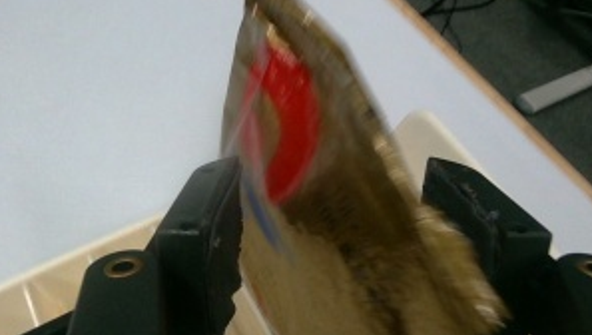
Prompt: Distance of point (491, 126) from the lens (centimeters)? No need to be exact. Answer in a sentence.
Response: Relative to the camera, point (491, 126) sits at a depth of 36 centimeters.

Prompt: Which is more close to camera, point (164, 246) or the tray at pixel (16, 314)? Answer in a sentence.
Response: In the comparison between point (164, 246) and the tray at pixel (16, 314), the closer to the camera is point (164, 246).

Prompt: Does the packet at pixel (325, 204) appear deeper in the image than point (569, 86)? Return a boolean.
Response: False

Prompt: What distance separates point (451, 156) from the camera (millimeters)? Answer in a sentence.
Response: The range from the camera to point (451, 156) is 213 millimeters.

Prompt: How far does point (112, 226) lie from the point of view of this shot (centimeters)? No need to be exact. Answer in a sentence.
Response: Relative to the camera, point (112, 226) sits at a depth of 25 centimeters.

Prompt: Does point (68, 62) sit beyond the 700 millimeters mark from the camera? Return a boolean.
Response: False

